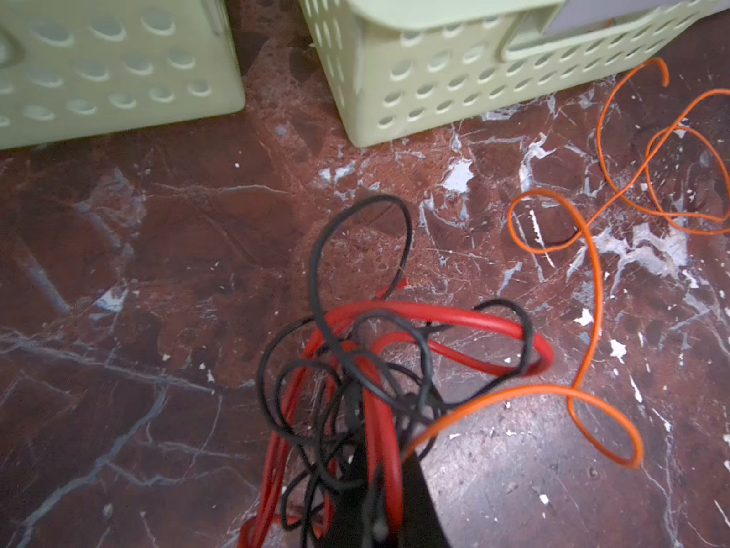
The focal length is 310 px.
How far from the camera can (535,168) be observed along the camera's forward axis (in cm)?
16.9

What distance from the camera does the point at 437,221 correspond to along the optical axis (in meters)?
0.159

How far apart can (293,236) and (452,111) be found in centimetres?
9.7

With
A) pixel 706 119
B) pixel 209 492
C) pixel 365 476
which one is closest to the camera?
pixel 365 476

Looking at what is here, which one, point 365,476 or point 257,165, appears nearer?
point 365,476

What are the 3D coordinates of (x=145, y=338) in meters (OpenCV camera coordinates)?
(-0.095, 0.026, 0.141)

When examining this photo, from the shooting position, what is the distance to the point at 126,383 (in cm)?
13.9

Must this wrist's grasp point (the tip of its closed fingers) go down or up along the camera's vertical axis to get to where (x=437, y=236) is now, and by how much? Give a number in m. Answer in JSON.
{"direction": "up", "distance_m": 0.069}

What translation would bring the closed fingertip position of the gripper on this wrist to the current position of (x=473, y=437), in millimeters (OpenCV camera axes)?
(47, 24, 53)

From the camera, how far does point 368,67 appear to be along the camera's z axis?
0.101 m

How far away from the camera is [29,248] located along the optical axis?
5.61 inches

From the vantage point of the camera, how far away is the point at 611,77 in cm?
18.1

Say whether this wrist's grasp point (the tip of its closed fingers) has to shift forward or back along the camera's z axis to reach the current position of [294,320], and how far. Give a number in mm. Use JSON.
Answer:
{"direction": "forward", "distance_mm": 53}

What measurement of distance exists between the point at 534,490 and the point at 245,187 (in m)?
0.198

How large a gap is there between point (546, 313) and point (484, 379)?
0.048 m

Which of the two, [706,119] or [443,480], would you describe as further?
[706,119]

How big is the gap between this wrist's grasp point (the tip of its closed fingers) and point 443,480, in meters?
0.071

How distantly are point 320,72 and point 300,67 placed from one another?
0.034 feet

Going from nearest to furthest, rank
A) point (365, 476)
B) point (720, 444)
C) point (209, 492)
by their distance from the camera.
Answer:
point (365, 476) → point (209, 492) → point (720, 444)

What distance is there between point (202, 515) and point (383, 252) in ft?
0.433

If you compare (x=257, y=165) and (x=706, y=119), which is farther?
(x=706, y=119)

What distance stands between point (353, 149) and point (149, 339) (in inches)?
4.94

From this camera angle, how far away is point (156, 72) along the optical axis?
121mm

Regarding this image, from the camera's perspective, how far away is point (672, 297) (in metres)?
0.166

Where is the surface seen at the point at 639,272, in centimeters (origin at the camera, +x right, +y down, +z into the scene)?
(15.9, -0.1, 16.6)

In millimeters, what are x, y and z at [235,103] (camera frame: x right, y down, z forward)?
(-60, -75, 149)

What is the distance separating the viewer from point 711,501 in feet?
0.499
